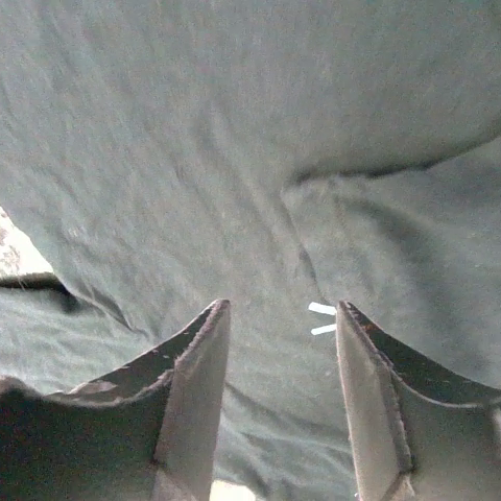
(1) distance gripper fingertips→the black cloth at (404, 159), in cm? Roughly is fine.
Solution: 8 centimetres from the fingertips.
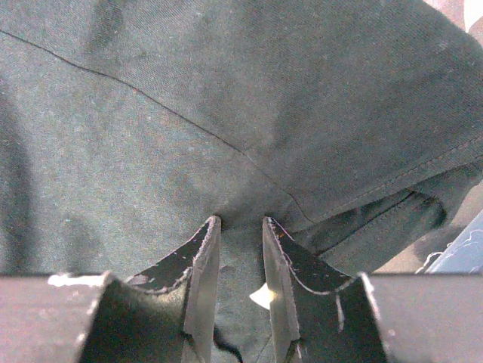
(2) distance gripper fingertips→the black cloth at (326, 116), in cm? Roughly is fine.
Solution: 7 centimetres from the fingertips.
